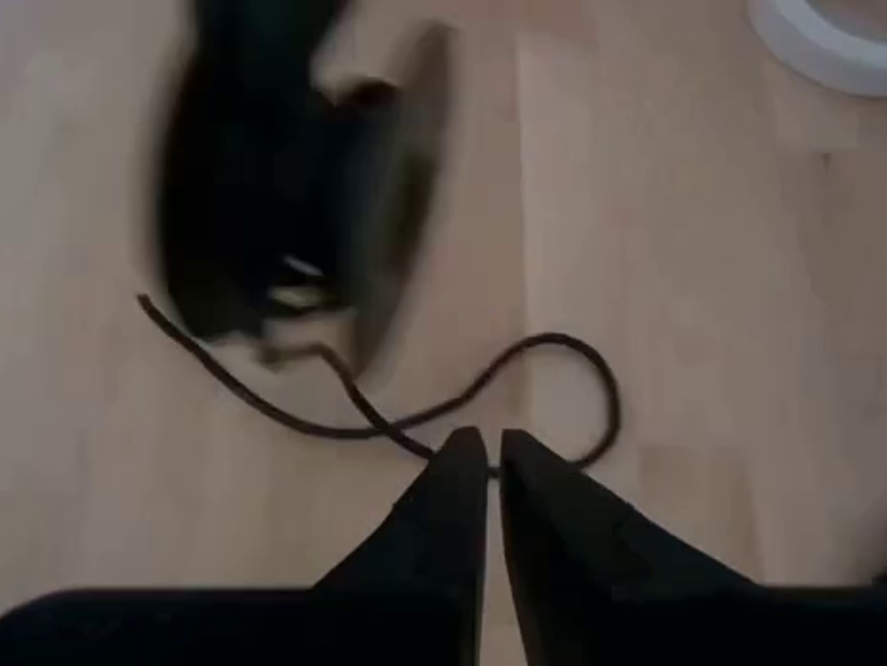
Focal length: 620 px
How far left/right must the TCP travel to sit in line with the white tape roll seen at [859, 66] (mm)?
204 right
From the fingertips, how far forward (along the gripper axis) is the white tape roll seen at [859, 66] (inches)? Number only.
9.5
